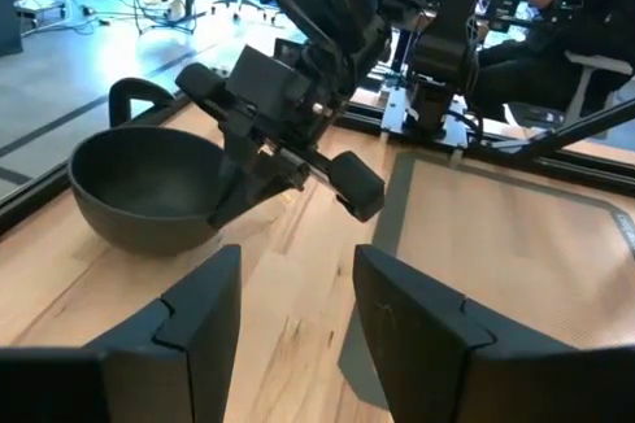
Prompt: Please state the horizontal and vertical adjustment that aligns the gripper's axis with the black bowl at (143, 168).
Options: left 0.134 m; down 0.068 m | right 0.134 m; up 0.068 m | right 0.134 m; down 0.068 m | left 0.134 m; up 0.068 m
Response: left 0.134 m; down 0.068 m

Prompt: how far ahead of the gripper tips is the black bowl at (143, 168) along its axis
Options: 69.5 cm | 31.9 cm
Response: 31.9 cm

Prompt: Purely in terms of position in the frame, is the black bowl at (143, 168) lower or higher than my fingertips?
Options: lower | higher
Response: higher

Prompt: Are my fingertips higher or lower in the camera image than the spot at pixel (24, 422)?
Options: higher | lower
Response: higher

